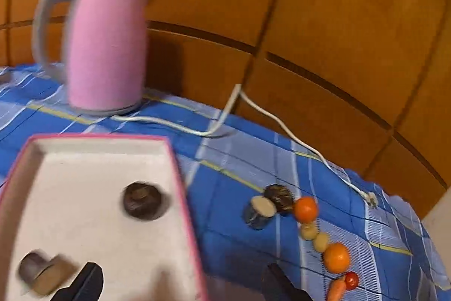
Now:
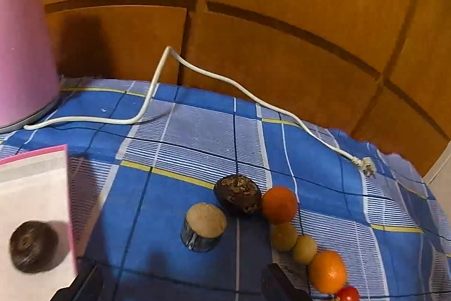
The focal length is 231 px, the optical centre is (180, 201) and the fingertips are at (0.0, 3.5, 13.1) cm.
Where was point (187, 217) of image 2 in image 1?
[251, 202]
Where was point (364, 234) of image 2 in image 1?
[364, 245]
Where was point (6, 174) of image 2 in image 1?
[108, 147]
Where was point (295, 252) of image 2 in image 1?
[315, 242]
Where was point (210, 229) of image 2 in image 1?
[267, 212]
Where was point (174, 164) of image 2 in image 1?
[235, 170]
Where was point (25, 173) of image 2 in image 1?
[127, 151]
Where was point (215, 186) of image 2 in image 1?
[264, 189]
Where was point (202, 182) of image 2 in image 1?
[254, 186]
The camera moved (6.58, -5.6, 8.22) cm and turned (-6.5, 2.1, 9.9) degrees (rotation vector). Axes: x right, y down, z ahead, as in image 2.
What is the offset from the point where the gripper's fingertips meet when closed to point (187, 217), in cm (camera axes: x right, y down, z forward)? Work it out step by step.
Match in image 1: (251, 202)
Lens distortion: small
Without the rotation = (251, 202) rotated by (6.5, -2.1, -9.9) degrees = (239, 164)
Disparity in y = 164 − 217 = -53 px
Pixels from centre = 164 − 201 = -37 px
Depth = (focal length × move down − pixels from centre × move ahead) / disparity = (231 × (-5.6) − (-37) × 8.22) / (-53) = (-1293.6 − (-304.14)) / (-53) = -989.46 / (-53) = 18.7 cm
Right of the camera = (x − centre x) × depth / focal length = (187 − 180) × 18.7 / 231 = 0.6 cm
Down from the camera = (y − centre y) × depth / focal length = (217 − 201) × 18.7 / 231 = 1.3 cm
From the fingertips = (right, down, depth) − fingertips = (0.6, 1.3, 18.7) − (0.0, 3.5, 13.1) = (0.6, -2.2, 5.6) cm
Is that point where the fingertips would close? no
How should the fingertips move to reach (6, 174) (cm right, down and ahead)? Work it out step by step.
Match in image 1: (108, 147)
Lens distortion: too large to triangulate
Depth ≈ 19.3 cm
Right of the camera ≈ -18.6 cm
Down from the camera ≈ -2.8 cm
From the fingertips = (right, down, depth) − fingertips = (-18.6, -2.8, 19.3) − (0.0, 3.5, 13.1) = (-18.6, -6.3, 6.2) cm
Is that point where the fingertips would close? no
